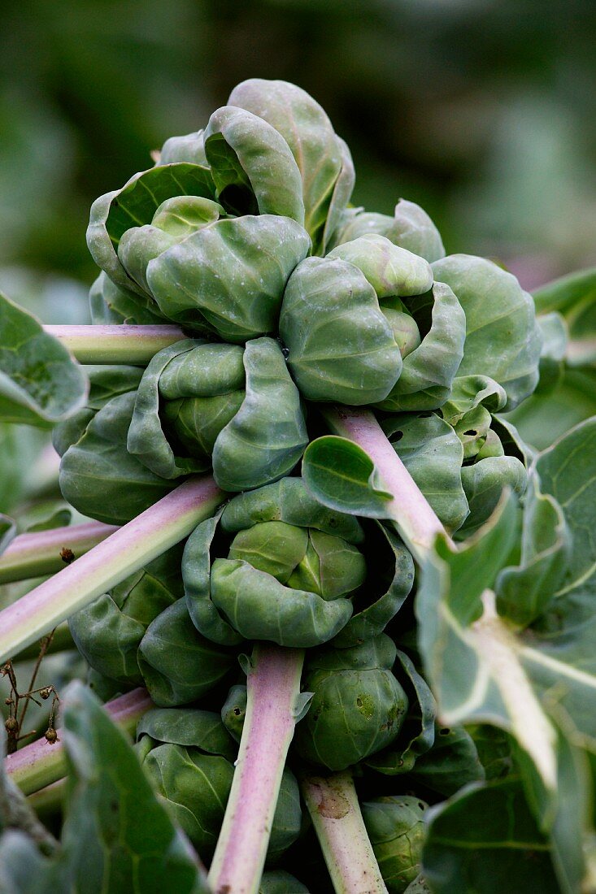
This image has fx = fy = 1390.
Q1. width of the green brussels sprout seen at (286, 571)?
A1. 47 millimeters

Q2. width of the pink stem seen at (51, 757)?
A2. 9 millimeters

